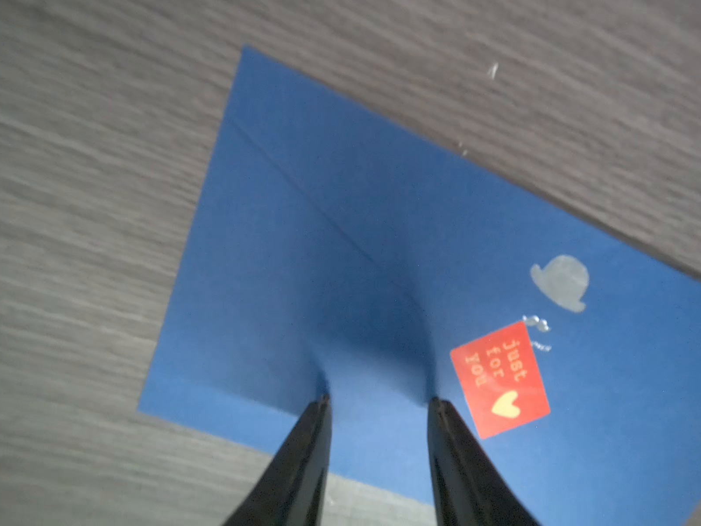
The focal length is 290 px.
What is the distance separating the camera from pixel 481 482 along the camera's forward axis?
0.199 feet

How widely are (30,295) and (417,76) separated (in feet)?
0.417

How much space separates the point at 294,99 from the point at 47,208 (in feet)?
0.246

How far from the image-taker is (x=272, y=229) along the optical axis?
89 mm

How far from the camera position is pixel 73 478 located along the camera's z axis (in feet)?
0.361

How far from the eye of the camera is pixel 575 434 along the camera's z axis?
105 mm

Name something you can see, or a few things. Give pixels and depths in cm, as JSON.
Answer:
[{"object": "navy envelope", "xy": [309, 218], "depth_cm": 8.8}]

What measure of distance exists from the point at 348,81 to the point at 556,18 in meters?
0.059

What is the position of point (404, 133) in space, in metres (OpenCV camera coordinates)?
(0.016, -0.034, 0.082)

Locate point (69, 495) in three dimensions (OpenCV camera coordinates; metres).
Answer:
(-0.097, 0.075, 0.112)

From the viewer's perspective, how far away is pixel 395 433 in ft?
0.346

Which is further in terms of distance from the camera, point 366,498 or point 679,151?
point 366,498

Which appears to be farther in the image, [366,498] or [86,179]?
[366,498]

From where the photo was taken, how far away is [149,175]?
0.086 metres

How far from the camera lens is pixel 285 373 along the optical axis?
10.0 cm

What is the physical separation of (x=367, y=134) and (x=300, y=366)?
71 mm

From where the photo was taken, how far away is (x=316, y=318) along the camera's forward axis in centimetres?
9.5
